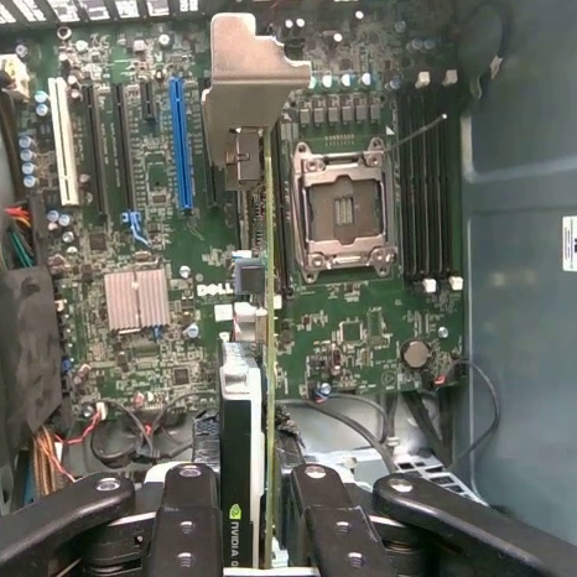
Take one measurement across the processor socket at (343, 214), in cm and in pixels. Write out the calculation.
Actual size ≈ 8.3 cm
Edges: (340, 154), (347, 268)
Size in the image = √((347 - 340)² + (268 - 154)²) = 114 px
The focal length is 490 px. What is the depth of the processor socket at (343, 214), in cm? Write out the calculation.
Distance = focal length · actual size / size in the image = 490 · 8.3 / 114 = 35.7 cm
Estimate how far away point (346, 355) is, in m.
0.37
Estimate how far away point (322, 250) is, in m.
0.36
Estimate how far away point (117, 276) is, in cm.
35.5
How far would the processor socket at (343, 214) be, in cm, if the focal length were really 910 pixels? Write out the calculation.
Distance = focal length · actual size / size in the image = 910 · 8.3 / 114 = 66.3 cm
